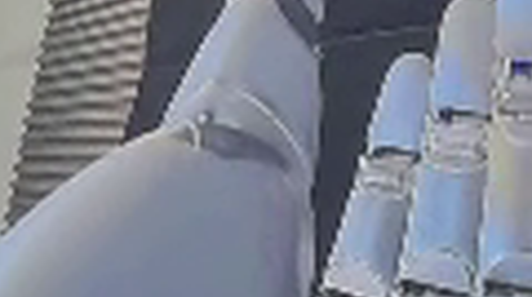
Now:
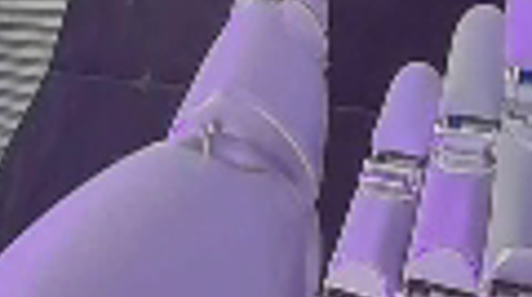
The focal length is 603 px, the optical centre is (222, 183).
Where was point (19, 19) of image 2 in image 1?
[105, 28]
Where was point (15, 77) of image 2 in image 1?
[112, 86]
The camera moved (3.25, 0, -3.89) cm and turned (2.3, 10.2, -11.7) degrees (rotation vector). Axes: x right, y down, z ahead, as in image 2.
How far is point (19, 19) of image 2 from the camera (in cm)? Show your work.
In image 1: (105, 28)
Lens distortion: too large to triangulate
Estimated depth ≈ 135.3 cm
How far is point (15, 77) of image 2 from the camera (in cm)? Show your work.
In image 1: (112, 86)
Lens distortion: too large to triangulate
Estimated depth ≈ 128.5 cm
